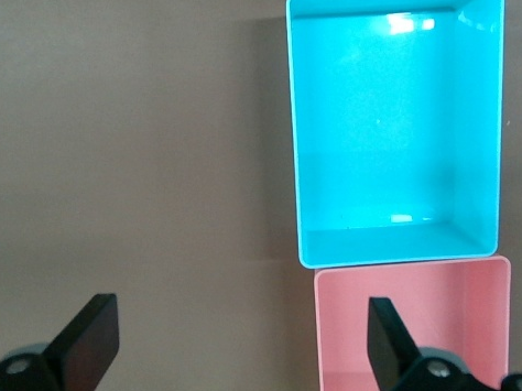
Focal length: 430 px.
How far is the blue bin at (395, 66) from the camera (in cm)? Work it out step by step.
Real size ≈ 25.2 cm
Edges: (293, 129), (500, 119)
Apparent size = √((500 − 293)² + (129 − 119)²) = 207 px
Distance from the camera = focal length × real size ÷ apparent size = 430 × 25.2 ÷ 207 = 52.3 cm
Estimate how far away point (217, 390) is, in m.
0.636
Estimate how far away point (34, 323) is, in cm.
61.6
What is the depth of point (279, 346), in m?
0.627
